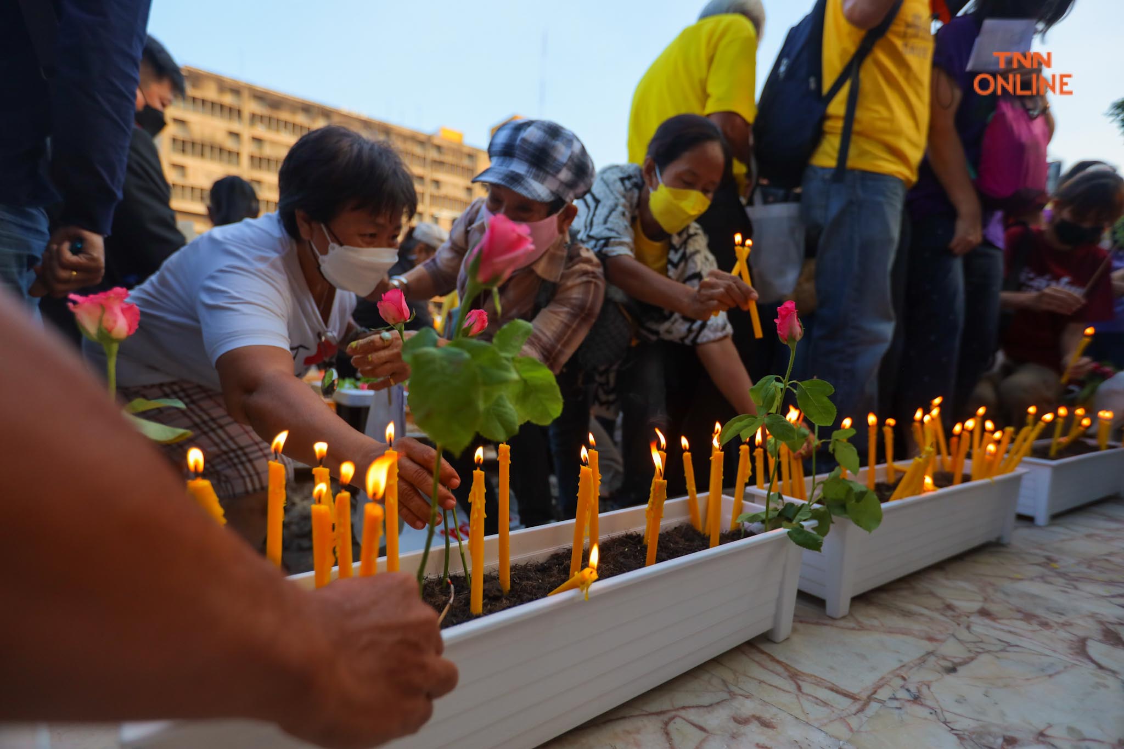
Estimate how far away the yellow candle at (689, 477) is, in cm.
113.9
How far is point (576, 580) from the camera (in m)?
0.715
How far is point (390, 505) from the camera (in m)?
0.688
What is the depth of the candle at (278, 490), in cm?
63.1
